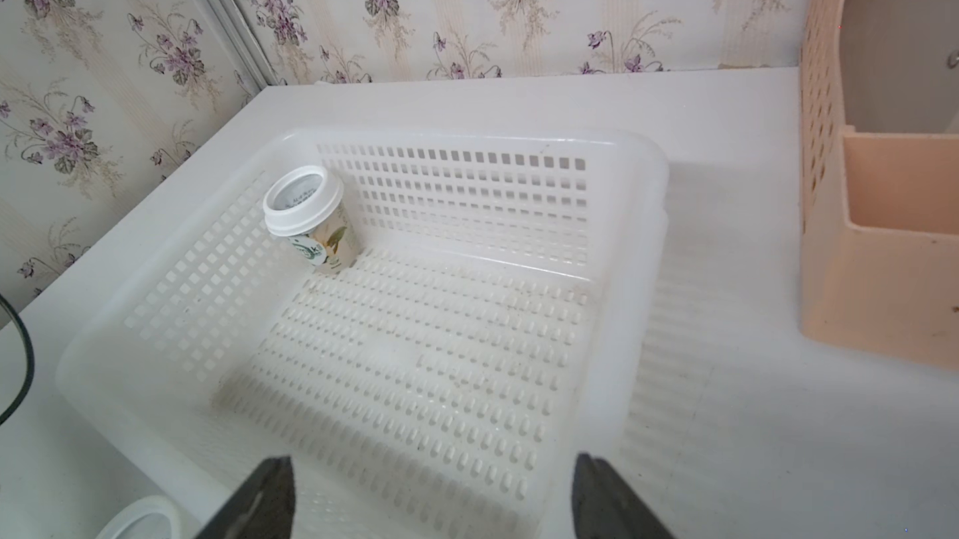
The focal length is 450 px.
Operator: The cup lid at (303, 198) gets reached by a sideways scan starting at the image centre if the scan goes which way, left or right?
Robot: left
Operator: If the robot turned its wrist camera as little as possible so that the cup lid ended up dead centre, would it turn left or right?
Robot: left
